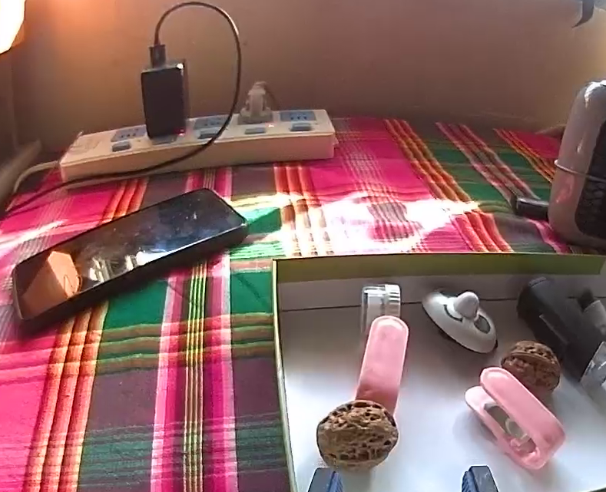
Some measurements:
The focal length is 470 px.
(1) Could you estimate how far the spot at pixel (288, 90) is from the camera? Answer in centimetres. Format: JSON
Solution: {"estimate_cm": 54.4}
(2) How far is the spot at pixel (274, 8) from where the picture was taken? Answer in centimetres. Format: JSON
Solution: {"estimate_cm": 49.6}
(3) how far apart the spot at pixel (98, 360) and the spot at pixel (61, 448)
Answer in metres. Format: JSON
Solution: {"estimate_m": 0.054}
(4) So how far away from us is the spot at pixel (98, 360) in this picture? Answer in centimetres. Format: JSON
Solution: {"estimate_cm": 23.1}
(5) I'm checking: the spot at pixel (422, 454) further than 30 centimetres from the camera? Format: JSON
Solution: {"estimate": false}
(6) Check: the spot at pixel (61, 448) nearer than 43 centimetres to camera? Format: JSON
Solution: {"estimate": true}
